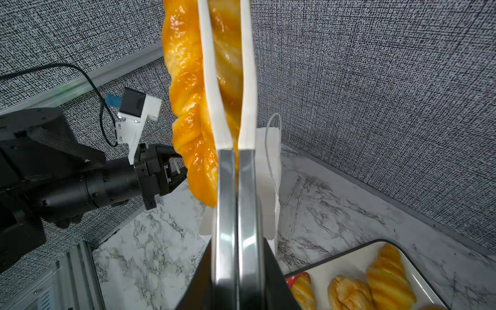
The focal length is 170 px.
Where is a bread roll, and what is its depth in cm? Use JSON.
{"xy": [393, 296], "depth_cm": 34.2}
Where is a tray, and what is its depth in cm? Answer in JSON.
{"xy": [350, 263], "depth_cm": 41.4}
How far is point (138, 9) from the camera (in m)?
0.432
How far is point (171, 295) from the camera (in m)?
0.436
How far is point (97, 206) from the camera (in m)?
0.223
